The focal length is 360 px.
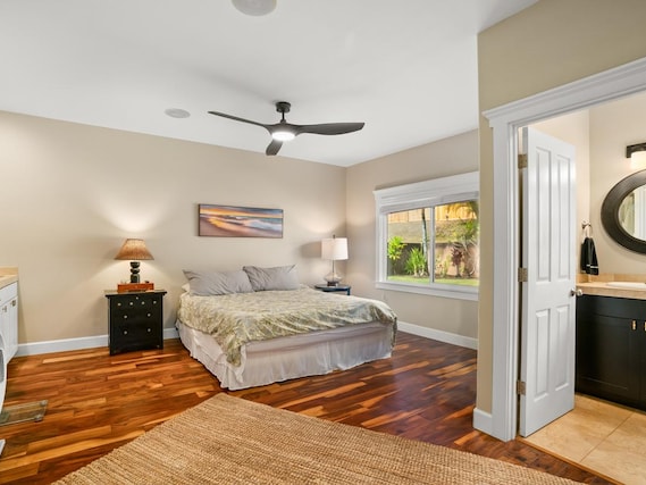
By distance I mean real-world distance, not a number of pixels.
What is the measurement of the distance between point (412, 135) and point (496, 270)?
283 centimetres

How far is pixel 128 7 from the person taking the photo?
2173 mm

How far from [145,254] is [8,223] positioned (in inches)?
57.0

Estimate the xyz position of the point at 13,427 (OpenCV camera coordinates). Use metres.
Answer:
(-2.11, 1.26, 2.34)

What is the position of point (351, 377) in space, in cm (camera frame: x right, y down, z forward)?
(27, 130, 344)

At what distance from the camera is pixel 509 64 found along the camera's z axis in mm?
2356

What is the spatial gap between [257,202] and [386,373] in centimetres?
315

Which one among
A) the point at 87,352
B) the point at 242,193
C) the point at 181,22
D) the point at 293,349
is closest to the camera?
the point at 181,22

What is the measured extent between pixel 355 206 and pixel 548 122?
3.63 metres

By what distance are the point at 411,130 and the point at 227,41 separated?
8.69ft

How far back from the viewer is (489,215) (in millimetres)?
2436

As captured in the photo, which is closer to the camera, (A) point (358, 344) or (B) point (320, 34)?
(B) point (320, 34)

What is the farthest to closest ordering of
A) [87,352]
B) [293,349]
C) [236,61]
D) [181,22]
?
[87,352] → [293,349] → [236,61] → [181,22]

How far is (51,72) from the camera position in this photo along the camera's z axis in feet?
9.67

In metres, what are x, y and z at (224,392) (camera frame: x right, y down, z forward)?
(-0.85, 1.29, 3.03)

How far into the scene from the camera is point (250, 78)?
3.10 metres

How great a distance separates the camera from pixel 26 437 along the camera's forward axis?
223 cm

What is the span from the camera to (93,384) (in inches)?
123

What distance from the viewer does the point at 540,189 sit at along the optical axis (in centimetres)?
248

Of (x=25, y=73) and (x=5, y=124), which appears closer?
(x=25, y=73)

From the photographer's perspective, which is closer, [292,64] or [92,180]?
[292,64]

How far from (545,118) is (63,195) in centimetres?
480

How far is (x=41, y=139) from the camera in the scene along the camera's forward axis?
13.0 feet
